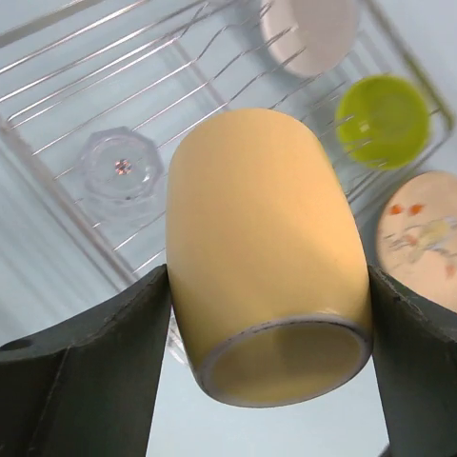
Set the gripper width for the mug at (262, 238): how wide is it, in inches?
2.6 inches wide.
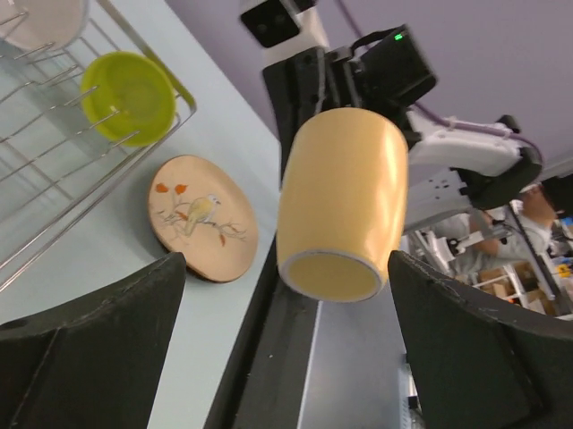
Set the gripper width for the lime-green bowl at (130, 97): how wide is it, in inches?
4.4 inches wide.
